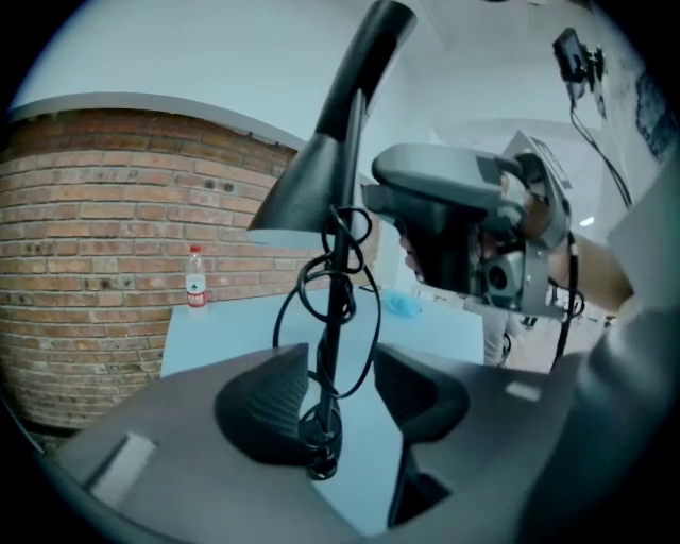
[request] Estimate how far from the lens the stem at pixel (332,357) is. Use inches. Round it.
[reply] 4 inches
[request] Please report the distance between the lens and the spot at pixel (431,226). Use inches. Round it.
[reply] 4 inches
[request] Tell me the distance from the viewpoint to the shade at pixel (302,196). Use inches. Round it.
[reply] 4 inches
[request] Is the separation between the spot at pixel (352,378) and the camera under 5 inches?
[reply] Nope
